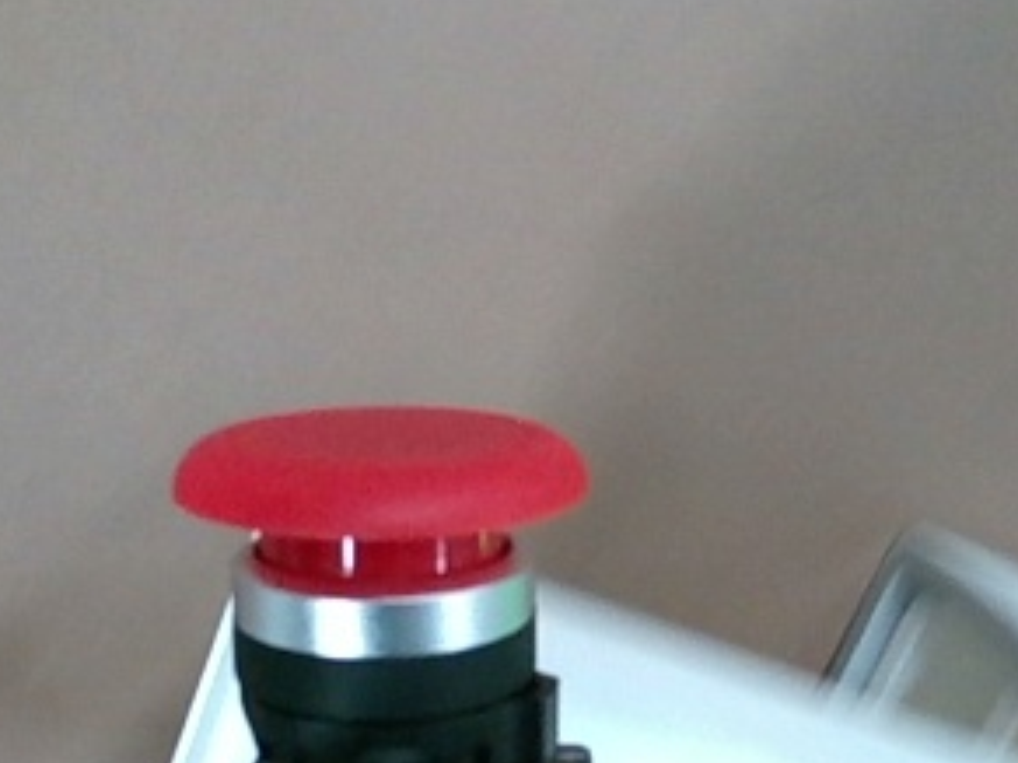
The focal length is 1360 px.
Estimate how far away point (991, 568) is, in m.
0.382
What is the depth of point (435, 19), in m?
0.359
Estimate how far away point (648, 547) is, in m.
0.398
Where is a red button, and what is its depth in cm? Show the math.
Position in the image: (379, 470)
Endpoints: (176, 498), (578, 498)
Apparent size = 578 - 176 = 402 px
Actual size ≈ 3.9 cm
Depth = focal length · actual size / apparent size = 1360 · 3.9 / 402 = 13.2 cm
